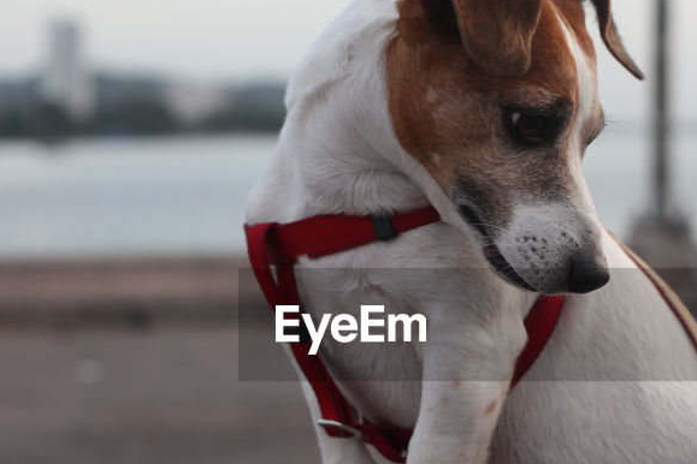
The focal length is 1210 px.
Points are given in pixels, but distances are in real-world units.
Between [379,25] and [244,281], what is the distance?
0.86 m

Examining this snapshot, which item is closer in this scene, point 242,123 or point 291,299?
point 291,299

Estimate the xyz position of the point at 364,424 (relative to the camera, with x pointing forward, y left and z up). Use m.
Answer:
(1.25, -0.02, -0.20)

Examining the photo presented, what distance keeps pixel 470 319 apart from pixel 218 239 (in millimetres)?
10620

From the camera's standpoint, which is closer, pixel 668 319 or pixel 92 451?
pixel 668 319

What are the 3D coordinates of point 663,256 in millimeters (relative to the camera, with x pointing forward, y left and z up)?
(6384, -1689, -128)

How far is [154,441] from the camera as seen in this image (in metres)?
4.41

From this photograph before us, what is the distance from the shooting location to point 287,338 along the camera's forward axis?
47.7 inches

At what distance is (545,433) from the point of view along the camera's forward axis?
3.94 feet

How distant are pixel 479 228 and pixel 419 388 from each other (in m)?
0.23

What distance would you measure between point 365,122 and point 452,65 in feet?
0.35

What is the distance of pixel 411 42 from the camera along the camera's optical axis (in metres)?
1.07

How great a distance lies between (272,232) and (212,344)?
198 inches

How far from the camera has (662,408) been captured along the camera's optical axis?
47.7 inches

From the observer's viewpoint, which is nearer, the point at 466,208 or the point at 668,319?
the point at 466,208

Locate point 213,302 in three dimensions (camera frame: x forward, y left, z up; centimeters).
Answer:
(664, 72, -38)

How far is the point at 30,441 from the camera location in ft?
14.7

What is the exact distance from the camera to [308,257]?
1.16 meters

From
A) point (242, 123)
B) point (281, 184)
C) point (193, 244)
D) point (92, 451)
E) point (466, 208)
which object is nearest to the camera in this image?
point (466, 208)

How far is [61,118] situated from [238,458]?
30.1ft

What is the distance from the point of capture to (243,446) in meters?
4.31

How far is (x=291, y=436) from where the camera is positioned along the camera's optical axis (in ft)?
14.5

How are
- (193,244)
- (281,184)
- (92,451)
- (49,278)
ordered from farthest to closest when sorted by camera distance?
(193,244), (49,278), (92,451), (281,184)
